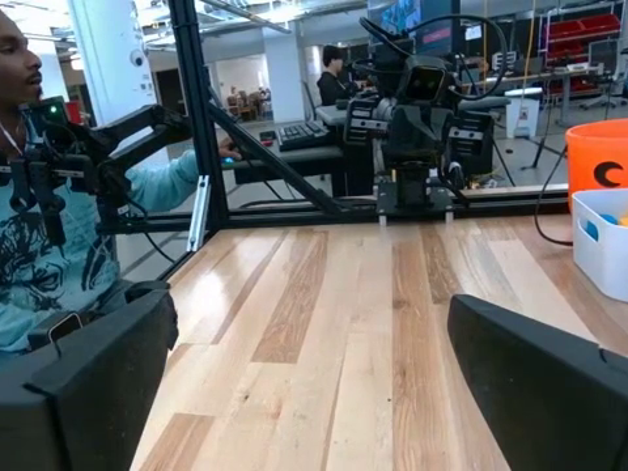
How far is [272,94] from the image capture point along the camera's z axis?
4.252 m

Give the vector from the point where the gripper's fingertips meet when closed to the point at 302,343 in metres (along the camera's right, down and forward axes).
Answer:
(-0.012, 0.089, 0.320)

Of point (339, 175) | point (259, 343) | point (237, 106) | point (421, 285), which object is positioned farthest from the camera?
point (237, 106)

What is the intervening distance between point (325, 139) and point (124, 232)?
59.2 cm

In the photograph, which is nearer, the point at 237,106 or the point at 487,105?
the point at 487,105

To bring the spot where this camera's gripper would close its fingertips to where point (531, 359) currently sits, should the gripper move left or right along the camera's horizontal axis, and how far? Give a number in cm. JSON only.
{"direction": "right", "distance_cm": 4.0}

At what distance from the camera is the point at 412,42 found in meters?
0.606

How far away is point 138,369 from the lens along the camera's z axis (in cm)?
8.3

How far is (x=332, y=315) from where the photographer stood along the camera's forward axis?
47.8 centimetres

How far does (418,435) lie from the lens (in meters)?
0.312

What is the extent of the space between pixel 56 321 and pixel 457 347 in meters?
0.424

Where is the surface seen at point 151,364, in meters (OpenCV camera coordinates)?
(-0.035, 0.028, 0.089)

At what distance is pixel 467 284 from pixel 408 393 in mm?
208

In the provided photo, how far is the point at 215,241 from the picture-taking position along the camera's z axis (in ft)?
2.459

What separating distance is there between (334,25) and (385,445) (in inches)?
173.28

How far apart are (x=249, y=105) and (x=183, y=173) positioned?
12.017 feet

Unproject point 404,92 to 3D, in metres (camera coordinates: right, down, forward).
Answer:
(0.116, -0.186, 0.567)

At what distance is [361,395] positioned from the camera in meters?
0.354

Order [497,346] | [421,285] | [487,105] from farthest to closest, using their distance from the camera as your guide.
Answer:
[487,105], [421,285], [497,346]

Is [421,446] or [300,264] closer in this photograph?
[421,446]

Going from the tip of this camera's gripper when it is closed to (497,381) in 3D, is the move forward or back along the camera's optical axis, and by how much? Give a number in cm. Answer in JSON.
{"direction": "back", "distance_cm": 1.9}

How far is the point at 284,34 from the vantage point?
413.0 cm

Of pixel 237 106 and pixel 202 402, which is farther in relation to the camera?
pixel 237 106

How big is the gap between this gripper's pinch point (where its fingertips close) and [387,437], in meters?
0.244

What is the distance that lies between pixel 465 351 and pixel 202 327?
413 mm

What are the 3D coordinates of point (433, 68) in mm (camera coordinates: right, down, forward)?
(147, -208, 548)

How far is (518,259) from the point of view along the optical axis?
0.568 meters
